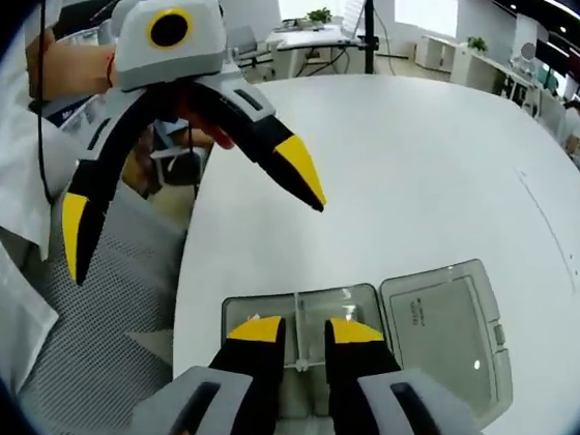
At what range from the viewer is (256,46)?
284.3cm

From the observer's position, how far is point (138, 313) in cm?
18.0

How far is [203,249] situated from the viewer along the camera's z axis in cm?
24.5

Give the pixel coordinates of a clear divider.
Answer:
[299, 315]

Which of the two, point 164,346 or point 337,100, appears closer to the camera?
point 164,346

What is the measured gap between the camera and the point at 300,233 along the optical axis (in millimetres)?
239

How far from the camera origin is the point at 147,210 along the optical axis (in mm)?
224

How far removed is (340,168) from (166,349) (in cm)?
32.0

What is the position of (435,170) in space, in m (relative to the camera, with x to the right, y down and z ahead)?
(0.215, -0.072, 0.269)

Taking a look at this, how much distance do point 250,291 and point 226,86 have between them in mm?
182

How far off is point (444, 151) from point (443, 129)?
8.7 cm

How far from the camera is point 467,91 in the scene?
489mm

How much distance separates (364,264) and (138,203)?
0.260 meters

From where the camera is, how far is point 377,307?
0.142 meters

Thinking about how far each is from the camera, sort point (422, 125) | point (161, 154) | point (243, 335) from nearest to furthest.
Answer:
1. point (243, 335)
2. point (422, 125)
3. point (161, 154)

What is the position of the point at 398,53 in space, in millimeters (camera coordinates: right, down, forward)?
(2244, -3578, 3299)

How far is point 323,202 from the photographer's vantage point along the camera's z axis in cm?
13.3
